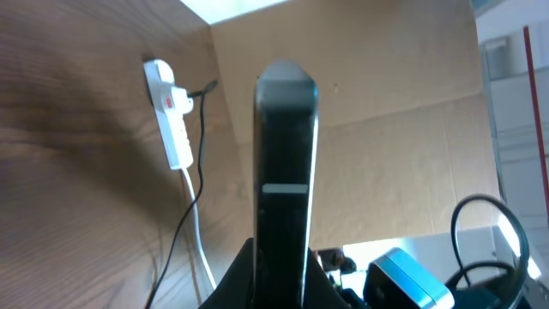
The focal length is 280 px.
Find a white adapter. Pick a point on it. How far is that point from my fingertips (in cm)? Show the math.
Where the fingertips would meet: pixel (273, 253), depth ≈ 9.5 cm
White adapter: pixel (172, 103), depth ≈ 49.6 cm
Forward = object depth − fingertip depth = 49.6 − 9.5 = 40.1 cm
Right of the fingertips ≈ -18.4 cm
Down from the fingertips ≈ -12.6 cm
Distance = √(forward² + right² + down²) = √(40.1² + (-18.4)² + (-12.6)²) = 45.9 cm
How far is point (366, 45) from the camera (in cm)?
86.2
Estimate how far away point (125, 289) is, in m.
0.371
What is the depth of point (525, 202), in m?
3.024
